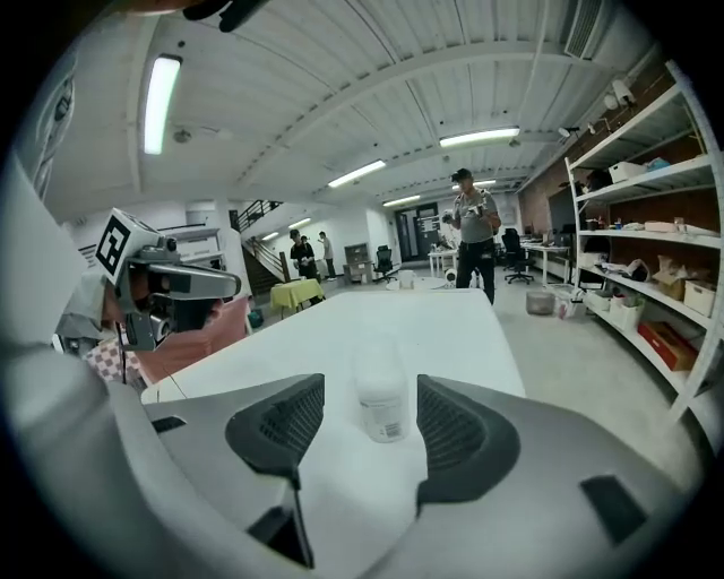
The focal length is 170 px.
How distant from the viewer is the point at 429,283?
133.2 centimetres

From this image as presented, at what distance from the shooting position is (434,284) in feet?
4.141

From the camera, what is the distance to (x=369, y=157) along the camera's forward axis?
2.973 meters

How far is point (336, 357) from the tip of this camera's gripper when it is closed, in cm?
22.5

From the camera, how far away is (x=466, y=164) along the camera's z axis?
340.8 centimetres

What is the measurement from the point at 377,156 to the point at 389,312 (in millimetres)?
3770

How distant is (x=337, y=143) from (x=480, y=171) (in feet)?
13.374

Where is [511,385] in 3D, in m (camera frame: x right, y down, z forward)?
(0.182, 0.118, 0.162)

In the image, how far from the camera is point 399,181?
4.416 metres

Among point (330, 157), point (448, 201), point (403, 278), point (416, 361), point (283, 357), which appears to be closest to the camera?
point (416, 361)

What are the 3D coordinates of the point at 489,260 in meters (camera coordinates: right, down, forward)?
(1.366, -0.353, 1.674)

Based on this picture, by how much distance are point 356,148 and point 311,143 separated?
33.62 inches

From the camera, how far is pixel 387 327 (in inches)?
16.16

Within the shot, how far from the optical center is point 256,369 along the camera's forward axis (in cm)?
28.7

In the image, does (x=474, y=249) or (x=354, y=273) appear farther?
(x=354, y=273)

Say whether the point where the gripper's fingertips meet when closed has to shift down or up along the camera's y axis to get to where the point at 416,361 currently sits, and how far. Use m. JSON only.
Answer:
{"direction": "down", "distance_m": 0.061}

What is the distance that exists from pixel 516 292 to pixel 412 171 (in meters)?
3.704

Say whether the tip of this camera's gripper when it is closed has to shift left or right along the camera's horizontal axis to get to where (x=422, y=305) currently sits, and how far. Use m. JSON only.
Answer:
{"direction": "right", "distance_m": 0.174}

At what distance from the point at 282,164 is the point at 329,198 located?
7.619 feet

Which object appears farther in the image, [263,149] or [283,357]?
[263,149]

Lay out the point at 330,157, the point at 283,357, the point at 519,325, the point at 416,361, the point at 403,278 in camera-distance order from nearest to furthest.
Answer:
the point at 416,361 < the point at 283,357 < the point at 403,278 < the point at 519,325 < the point at 330,157

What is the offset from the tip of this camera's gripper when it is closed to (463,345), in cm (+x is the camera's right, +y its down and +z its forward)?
(17.9, 4.3, 17.1)

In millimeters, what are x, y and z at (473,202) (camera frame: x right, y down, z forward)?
(1150, -970, 1567)

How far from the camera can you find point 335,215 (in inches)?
206.45

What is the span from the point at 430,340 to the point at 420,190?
578.3cm

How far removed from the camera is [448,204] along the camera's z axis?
16.683 feet

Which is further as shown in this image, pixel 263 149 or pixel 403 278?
pixel 263 149
